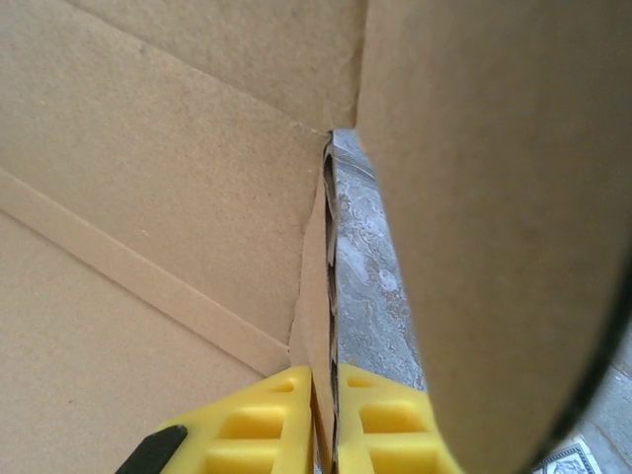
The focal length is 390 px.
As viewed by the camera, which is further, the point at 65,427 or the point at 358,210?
the point at 358,210

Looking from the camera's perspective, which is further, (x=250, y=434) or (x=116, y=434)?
(x=116, y=434)

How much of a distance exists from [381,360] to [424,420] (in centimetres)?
18.9

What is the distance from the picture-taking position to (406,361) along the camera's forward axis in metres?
0.25

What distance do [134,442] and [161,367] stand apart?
0.04 meters

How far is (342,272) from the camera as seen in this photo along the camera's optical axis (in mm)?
280

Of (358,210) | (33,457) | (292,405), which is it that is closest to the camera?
(292,405)

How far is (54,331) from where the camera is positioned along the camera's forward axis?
0.23 m

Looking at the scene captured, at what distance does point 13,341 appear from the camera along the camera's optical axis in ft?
0.73

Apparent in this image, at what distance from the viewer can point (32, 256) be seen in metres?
0.25

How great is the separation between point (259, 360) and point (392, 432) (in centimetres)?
16.7

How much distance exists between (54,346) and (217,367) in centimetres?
9.7

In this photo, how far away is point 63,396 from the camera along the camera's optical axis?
213 millimetres

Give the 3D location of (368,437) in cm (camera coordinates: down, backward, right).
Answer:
(3.1, -6.0, 0.8)

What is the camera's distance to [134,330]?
0.780 feet

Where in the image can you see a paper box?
(147, 197)

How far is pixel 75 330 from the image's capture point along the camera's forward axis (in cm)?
23.3

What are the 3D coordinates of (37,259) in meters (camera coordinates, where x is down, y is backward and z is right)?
(0.014, -0.251, -0.184)
